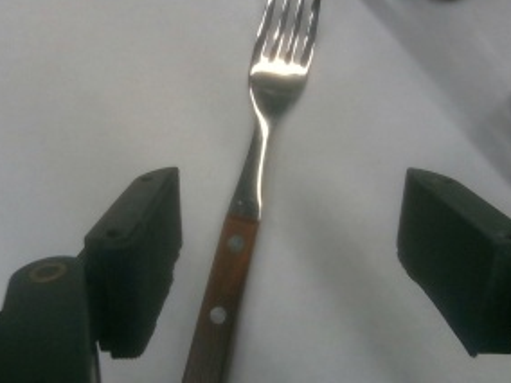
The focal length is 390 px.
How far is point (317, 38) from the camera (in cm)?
16.5
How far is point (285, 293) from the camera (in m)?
0.154
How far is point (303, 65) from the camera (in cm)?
16.3
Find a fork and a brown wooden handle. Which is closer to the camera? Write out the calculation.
Fork: pixel (285, 36), depth ≈ 16.5 cm
Brown wooden handle: pixel (206, 360), depth ≈ 14.2 cm
Compare the depths: 14.2 < 16.5
Closer: brown wooden handle
